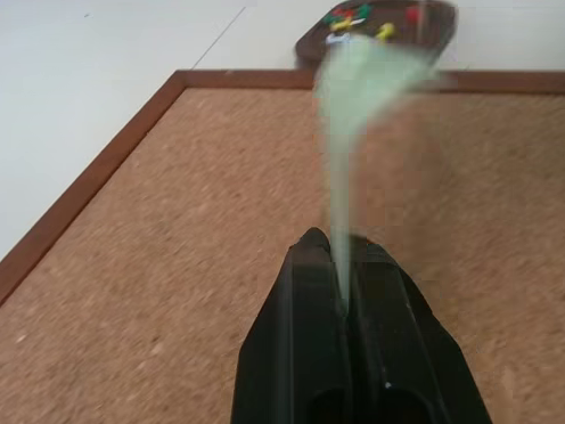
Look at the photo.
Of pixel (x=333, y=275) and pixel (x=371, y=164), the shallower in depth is pixel (x=333, y=275).
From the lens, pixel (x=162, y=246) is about 19.0 centimeters away.
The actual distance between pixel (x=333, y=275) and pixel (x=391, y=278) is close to 0.9 centimeters.
